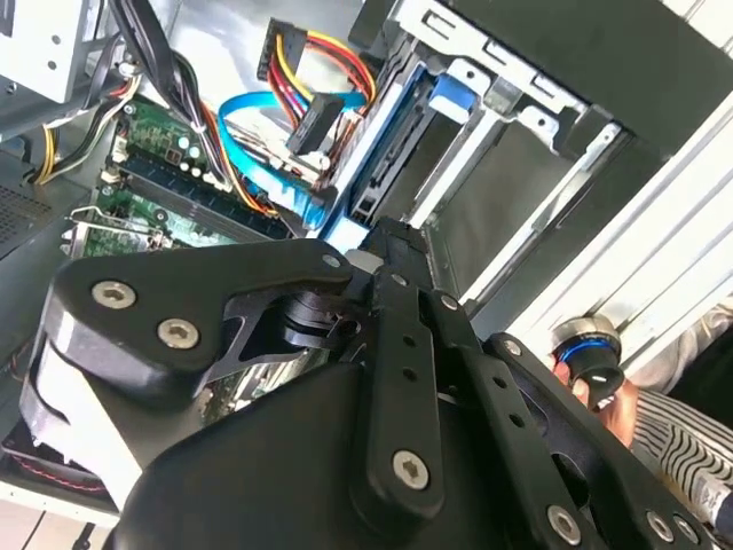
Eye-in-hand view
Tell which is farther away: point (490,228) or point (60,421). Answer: point (490,228)
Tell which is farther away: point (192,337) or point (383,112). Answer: point (383,112)
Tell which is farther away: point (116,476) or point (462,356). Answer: point (462,356)
